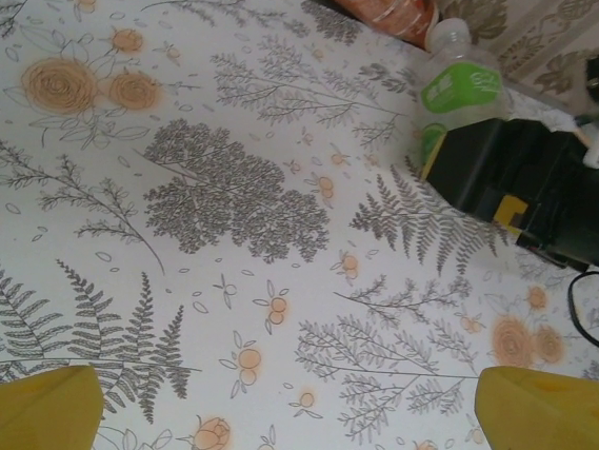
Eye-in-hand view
### Quick one: depth of the spot at pixel (377, 34) (metres)?
0.38 m

### In terms of distance from the camera, by what margin does the spot at pixel (417, 340) exceed the spot at pixel (55, 391) (metres)?
0.21 m

### Is the spot at pixel (487, 319) out past 0.2 m from the camera? True or false?
true

### camera to the spot at pixel (518, 297) distance pls
[metres]
0.34 m

### How long would a straight line from the spot at pixel (487, 319) to the spot at pixel (55, 391) be (metres)?
0.31 m

### Depth of the spot at pixel (138, 388) from the viewer (metres)?
0.21 m

### i need the depth for the spot at pixel (158, 410)
[metres]
0.21 m

### Work out how far the spot at pixel (518, 297) is from the spot at pixel (158, 410). [metres]
0.29 m

